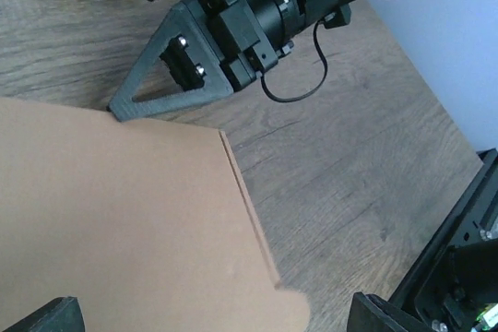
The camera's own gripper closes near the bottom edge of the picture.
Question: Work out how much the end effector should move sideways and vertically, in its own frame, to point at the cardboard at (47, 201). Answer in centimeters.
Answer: You'd move 10 centimeters to the left and 3 centimeters down.

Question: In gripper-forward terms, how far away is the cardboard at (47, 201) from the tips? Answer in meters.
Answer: Still 0.12 meters.

